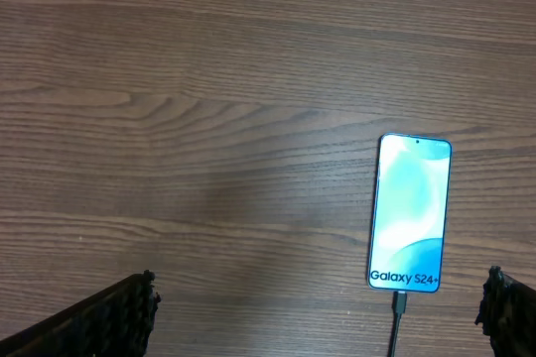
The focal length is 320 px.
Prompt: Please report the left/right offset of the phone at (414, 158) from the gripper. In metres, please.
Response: right by 0.108 meters

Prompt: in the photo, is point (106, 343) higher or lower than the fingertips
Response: lower

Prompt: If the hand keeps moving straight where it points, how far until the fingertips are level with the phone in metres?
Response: approx. 0.235 meters

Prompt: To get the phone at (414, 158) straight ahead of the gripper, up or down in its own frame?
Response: down

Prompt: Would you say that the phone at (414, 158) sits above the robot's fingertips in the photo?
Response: yes

